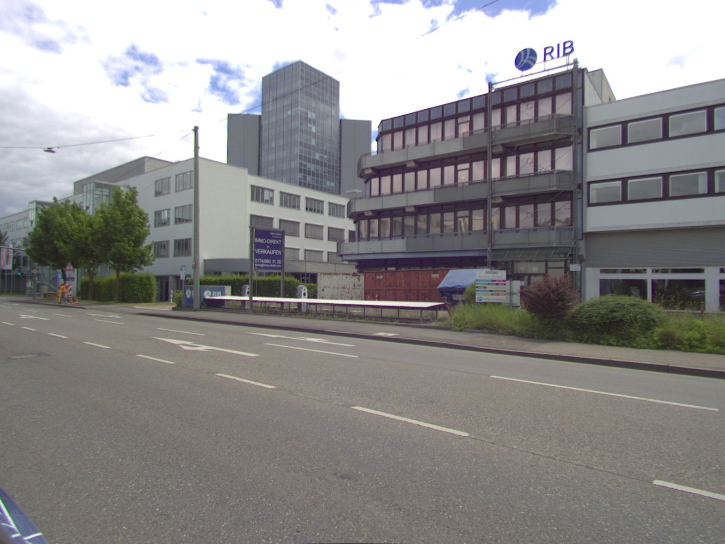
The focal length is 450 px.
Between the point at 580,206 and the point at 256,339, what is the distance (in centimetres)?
2546

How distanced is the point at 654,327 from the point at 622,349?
195cm

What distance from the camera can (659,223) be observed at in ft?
90.0

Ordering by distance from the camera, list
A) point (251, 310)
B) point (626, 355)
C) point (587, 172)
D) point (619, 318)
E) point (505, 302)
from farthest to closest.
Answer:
point (587, 172)
point (251, 310)
point (505, 302)
point (619, 318)
point (626, 355)

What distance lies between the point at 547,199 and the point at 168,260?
135ft

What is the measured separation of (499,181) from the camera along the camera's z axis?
31.8m

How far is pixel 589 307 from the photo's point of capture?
12.2 m

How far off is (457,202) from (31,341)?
97.3 feet

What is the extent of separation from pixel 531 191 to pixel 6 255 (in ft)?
269

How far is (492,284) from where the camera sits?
14544 millimetres

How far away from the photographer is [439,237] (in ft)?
113

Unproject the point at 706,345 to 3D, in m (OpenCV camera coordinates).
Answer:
(7.69, 1.58, 10.24)

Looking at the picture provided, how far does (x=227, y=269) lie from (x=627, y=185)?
36405 mm

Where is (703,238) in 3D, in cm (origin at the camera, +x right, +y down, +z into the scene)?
(2000, -190, 2690)

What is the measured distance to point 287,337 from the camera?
41.4 feet

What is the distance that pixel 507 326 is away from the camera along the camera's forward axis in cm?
1354

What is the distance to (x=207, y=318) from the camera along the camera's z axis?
19635 millimetres

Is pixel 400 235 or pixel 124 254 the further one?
pixel 400 235

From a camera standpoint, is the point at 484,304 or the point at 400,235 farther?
the point at 400,235

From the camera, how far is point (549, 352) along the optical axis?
1024 centimetres

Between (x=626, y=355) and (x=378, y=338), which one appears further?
(x=378, y=338)

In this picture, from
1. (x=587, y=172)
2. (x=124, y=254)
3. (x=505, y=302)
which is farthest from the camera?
(x=124, y=254)

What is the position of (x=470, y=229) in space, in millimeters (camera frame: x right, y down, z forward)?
(7855, -3004, 32994)
